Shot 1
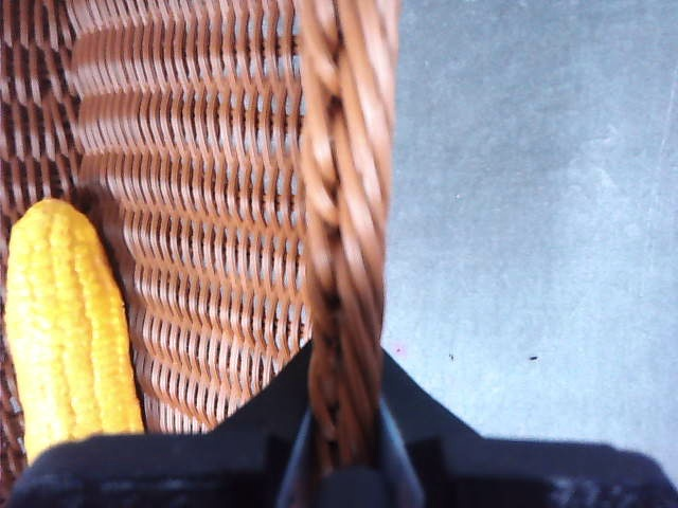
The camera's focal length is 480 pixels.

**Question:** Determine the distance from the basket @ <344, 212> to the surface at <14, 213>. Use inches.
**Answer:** 8.4 in

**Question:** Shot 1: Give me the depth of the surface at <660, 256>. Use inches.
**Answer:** 12.0 in

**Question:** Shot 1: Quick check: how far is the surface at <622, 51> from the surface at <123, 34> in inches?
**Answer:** 11.4 in

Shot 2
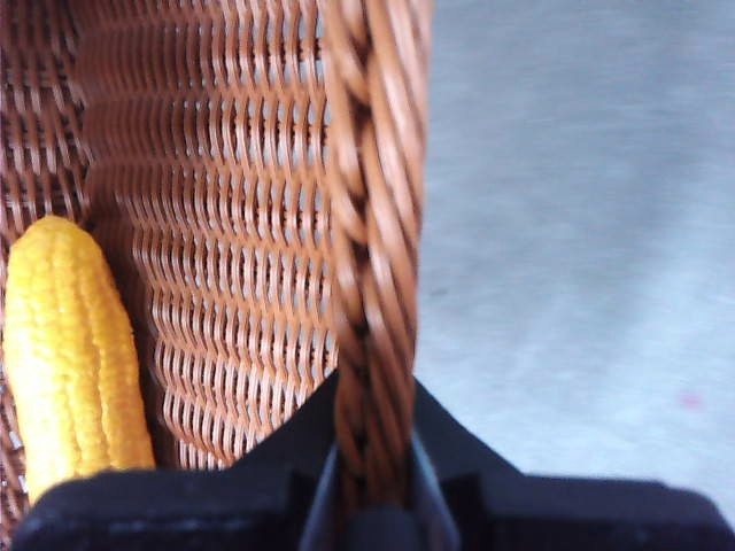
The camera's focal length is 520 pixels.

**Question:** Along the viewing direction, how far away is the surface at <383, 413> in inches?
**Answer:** 3.4 in

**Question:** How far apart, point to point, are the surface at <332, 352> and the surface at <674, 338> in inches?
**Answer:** 9.3 in

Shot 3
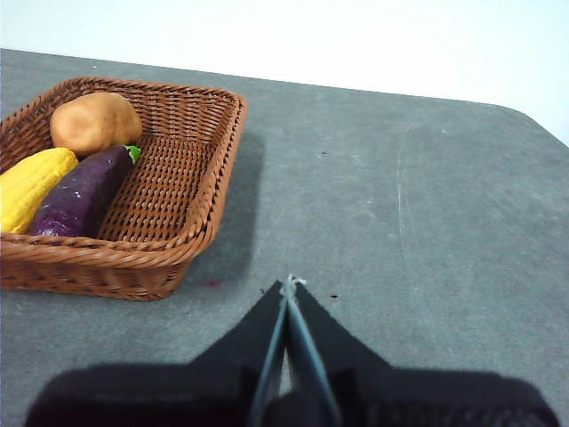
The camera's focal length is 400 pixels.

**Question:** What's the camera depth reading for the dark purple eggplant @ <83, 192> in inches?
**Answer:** 11.0 in

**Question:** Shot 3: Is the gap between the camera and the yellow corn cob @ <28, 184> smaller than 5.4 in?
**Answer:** no

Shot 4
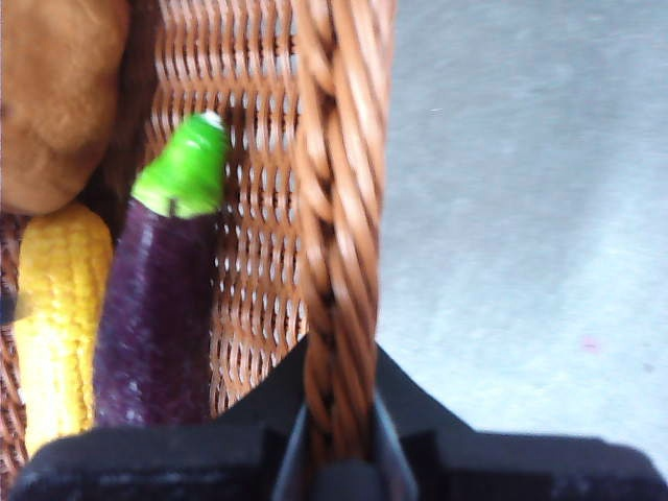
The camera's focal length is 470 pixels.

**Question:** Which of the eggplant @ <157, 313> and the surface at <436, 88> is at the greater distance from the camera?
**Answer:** the surface at <436, 88>

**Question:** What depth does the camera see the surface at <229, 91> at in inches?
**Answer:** 7.0 in

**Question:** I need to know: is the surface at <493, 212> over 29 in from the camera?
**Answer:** no

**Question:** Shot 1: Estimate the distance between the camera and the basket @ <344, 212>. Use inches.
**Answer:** 3.3 in

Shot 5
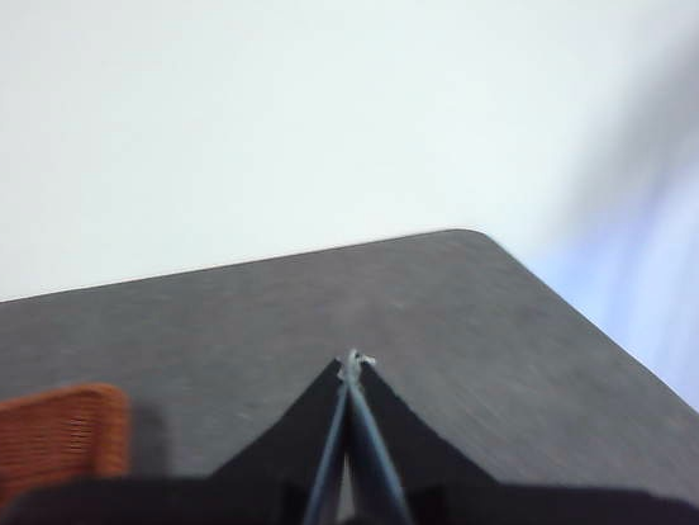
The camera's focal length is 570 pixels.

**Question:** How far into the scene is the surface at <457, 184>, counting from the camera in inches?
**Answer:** 31.9 in

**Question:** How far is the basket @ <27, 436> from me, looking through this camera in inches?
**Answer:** 17.6 in

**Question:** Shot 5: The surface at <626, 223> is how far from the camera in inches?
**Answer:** 36.9 in

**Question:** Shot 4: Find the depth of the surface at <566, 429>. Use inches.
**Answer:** 12.7 in

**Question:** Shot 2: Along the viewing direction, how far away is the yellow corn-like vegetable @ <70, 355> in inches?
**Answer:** 7.5 in

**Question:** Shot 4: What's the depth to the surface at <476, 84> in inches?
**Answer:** 12.3 in

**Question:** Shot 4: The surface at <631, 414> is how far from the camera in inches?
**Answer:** 12.3 in

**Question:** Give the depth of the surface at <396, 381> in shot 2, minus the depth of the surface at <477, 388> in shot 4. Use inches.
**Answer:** -9.8 in

